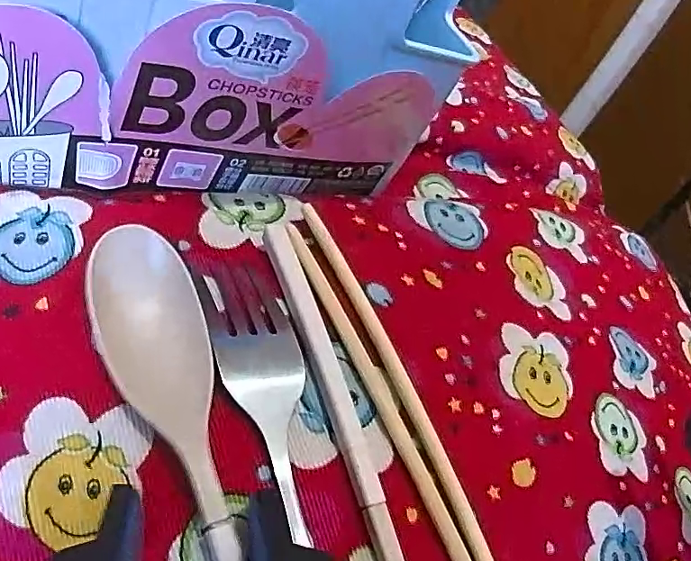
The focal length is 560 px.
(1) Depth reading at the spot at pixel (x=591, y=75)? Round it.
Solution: Along the camera's viewing axis, the spot at pixel (x=591, y=75) is 137 cm out.
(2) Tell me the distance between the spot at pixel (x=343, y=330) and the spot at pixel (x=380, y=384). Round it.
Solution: Measured point to point, the spot at pixel (x=343, y=330) and the spot at pixel (x=380, y=384) are 2 cm apart.
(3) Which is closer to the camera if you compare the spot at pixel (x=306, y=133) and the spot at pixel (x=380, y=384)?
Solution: Comparing the spot at pixel (x=306, y=133) and the spot at pixel (x=380, y=384), the smaller distance from the camera belongs to the spot at pixel (x=380, y=384).
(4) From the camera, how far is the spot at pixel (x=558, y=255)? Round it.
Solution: From the look of it, the spot at pixel (x=558, y=255) is 25 cm from the camera.
